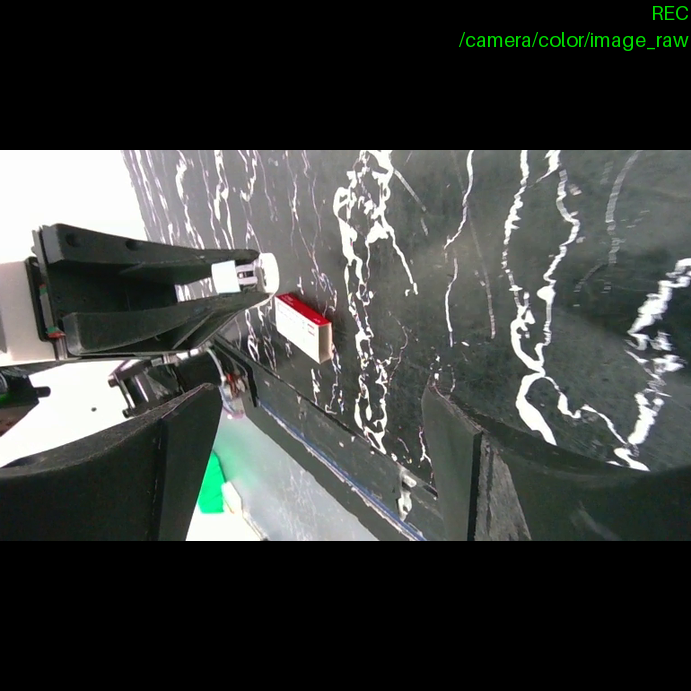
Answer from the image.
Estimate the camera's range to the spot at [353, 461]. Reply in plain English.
Estimated at 39.7cm.
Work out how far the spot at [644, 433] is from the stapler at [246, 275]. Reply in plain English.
I'd say 23.4cm.
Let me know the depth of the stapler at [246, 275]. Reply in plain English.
Approximately 26.1cm.
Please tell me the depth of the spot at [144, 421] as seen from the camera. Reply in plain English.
It's 9.9cm away.
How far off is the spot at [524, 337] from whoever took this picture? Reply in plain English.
The spot at [524, 337] sits about 19.9cm away.
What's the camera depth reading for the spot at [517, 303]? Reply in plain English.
Estimated at 19.5cm.
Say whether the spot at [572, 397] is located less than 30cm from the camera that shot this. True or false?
True
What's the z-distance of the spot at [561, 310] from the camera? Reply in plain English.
Around 17.9cm.
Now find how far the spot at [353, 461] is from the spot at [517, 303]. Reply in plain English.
Straight line: 25.8cm.
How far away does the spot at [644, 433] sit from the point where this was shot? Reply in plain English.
It's 17.0cm away.
